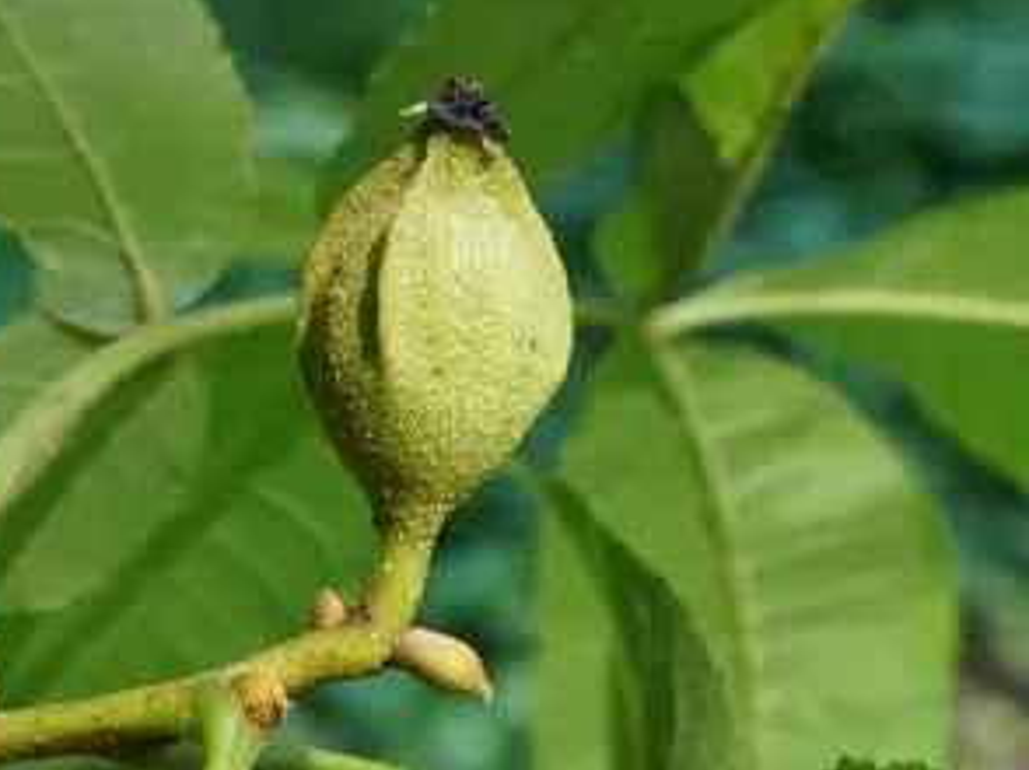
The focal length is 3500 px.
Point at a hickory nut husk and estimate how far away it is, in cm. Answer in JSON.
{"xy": [435, 316], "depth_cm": 18.1}
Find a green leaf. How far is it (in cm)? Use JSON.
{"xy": [8, 47], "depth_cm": 22.0}
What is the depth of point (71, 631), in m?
0.227
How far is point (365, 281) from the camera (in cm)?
18.4
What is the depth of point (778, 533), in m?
0.245
